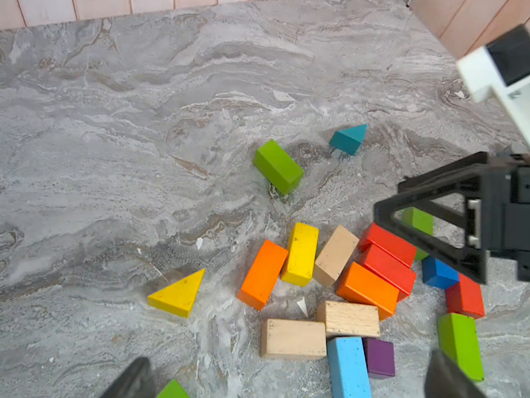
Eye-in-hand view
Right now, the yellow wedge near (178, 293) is 27.1 cm from the gripper tips.
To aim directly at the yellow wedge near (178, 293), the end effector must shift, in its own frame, down.
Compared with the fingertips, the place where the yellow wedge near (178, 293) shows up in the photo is higher.
